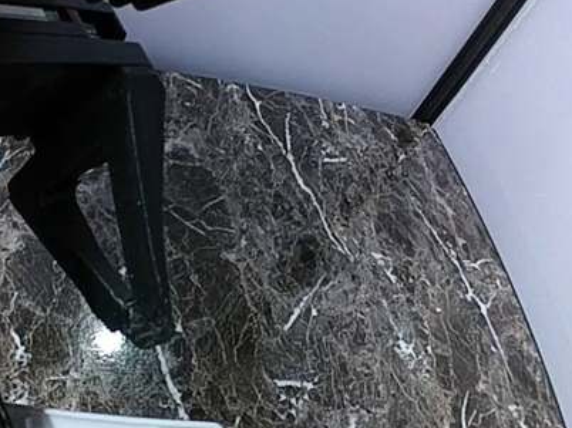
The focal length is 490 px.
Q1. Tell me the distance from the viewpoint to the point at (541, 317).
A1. 24.8 inches

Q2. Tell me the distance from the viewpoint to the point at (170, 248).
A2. 17.6 inches

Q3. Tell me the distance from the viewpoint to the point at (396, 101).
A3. 33.7 inches

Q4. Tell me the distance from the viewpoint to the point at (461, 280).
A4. 23.8 inches

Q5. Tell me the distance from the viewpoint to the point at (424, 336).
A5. 20.4 inches

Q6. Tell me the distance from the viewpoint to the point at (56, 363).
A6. 13.2 inches

